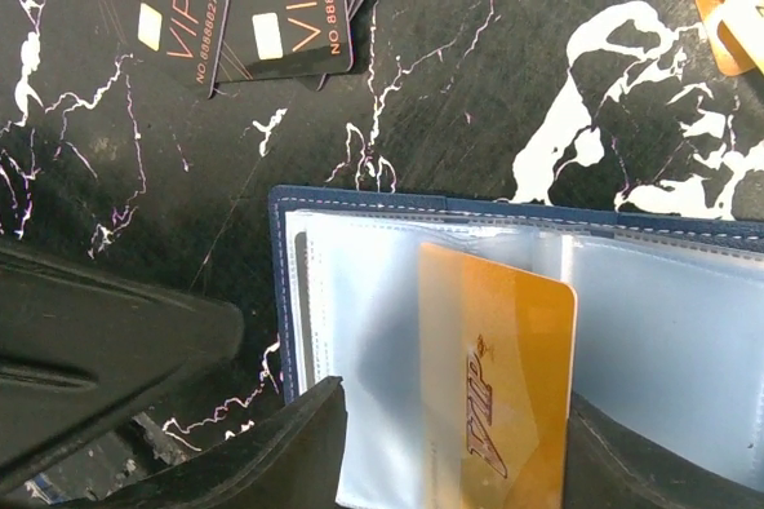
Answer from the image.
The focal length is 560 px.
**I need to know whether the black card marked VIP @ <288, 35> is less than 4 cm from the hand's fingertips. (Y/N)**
N

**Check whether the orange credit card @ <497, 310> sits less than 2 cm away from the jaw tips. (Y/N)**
N

